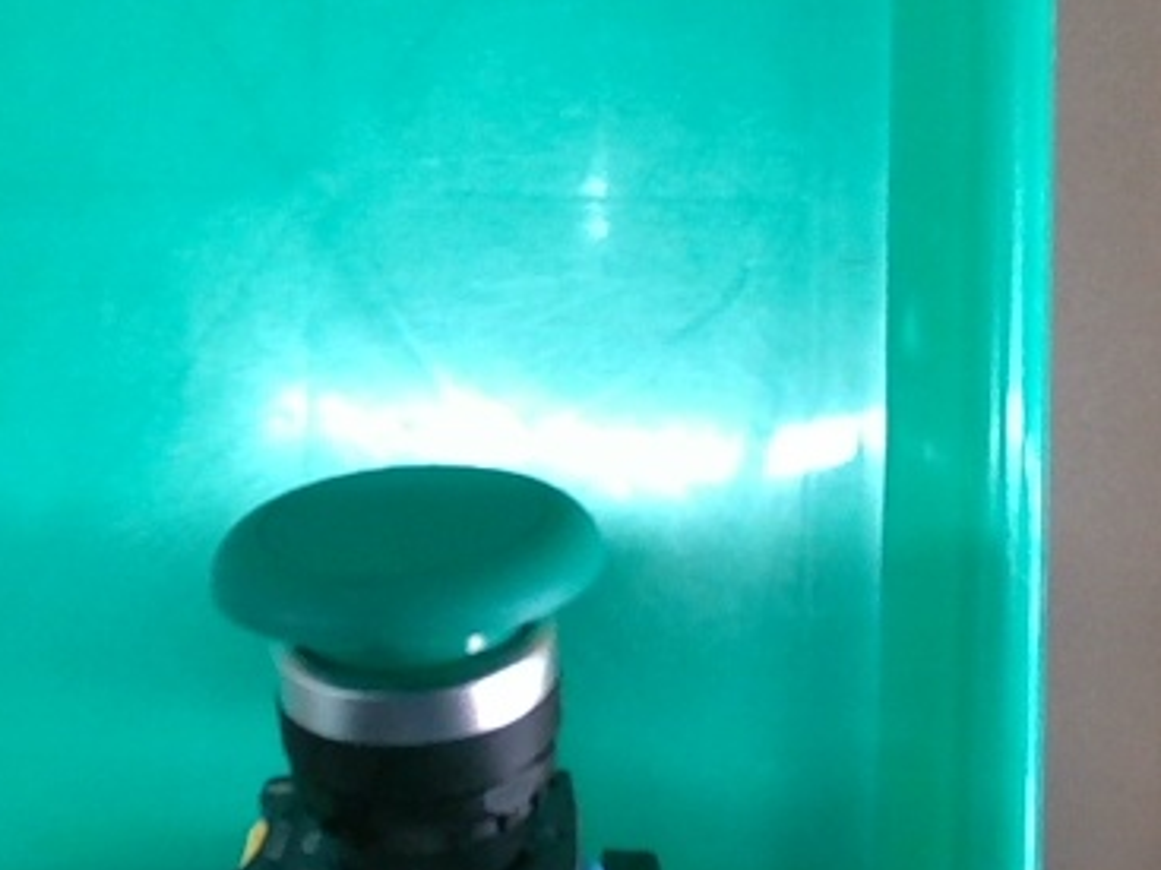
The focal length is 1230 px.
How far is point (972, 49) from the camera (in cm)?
21.3
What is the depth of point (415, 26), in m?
0.225
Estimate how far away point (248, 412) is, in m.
0.224
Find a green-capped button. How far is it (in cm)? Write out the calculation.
Pixel: (412, 567)
Opposite edges: (213, 569), (596, 569)
Span in pixels = 596 − 213 = 383 px
Actual span ≈ 4.0 cm
Depth = focal length × actual span ÷ span in pixels = 1230 × 4.0 ÷ 383 = 12.8 cm
